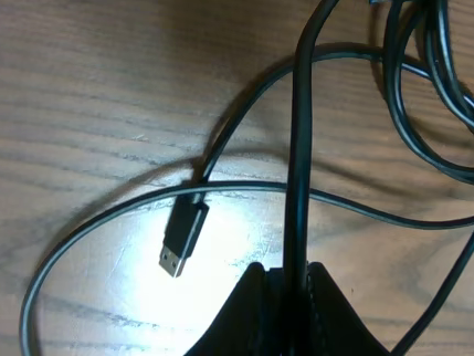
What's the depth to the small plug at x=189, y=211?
The depth is 0.167 meters.
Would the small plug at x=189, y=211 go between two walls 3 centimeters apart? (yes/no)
yes
